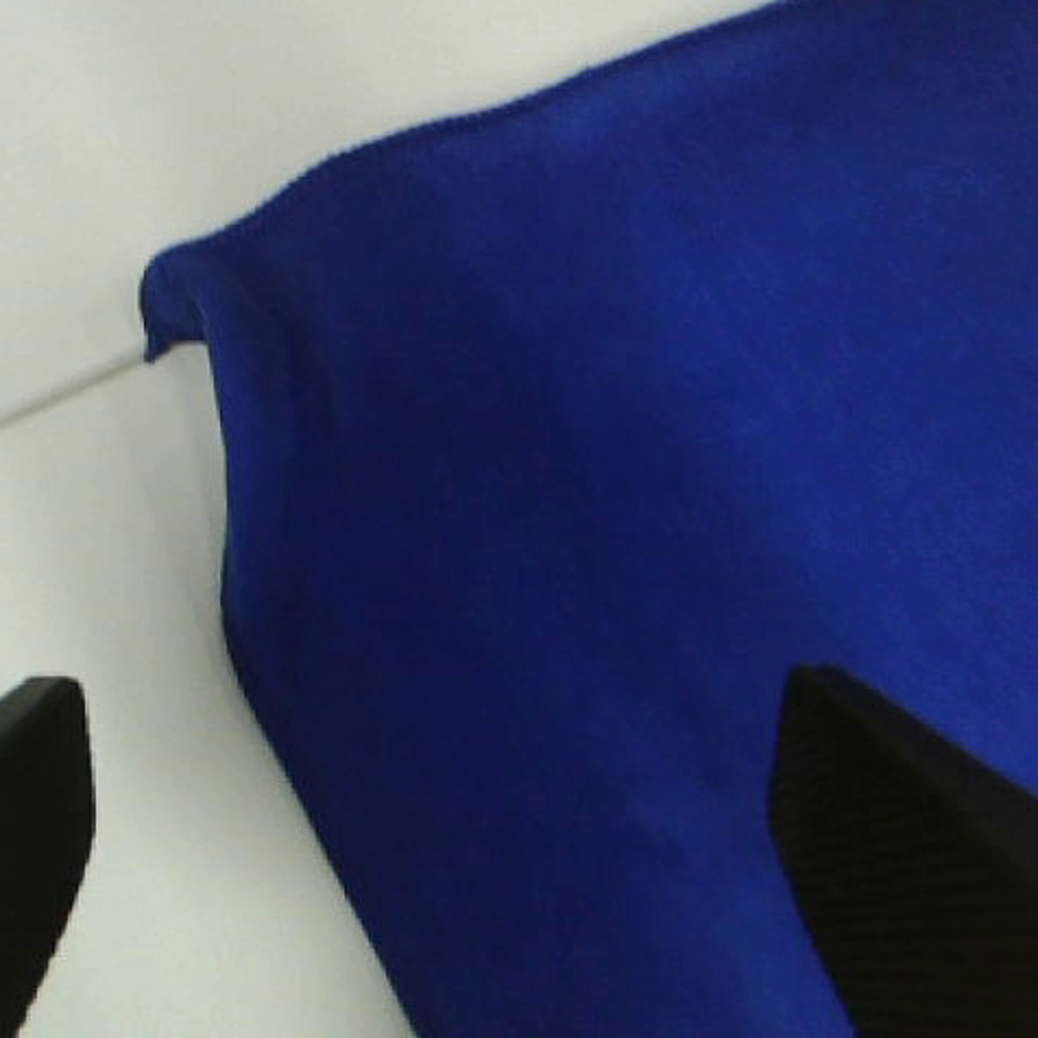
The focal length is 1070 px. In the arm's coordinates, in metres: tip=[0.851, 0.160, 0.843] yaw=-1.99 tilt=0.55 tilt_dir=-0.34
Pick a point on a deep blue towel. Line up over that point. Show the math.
Deep blue towel: at (648, 384)
Where the gripper would land: (440, 712)
Offset right in the picture ≈ 0.047 m
Offset up in the picture ≈ 0.074 m
Picture right, in the arm's axes = (cos(yaw), sin(yaw)) = (cos(-1.99), sin(-1.99)) = (-0.407, -0.913)
Picture up, in the arm's axes = (-sin(yaw), cos(yaw)) = (0.913, -0.407)
Move = offset right * picture right + offset up * picture up = 0.047 * (-0.407, -0.913) + 0.074 * (0.913, -0.407) = (0.048, -0.073) m
Target = tip + move = (0.851, 0.160) + (0.048, -0.073) = (0.899, 0.087) m
Length of the move = sqrt(0.048^2 + (-0.073)^2) = 0.087 m
Lined up before moving (within 0.02 m)? 0.087 >= 0.02, so no
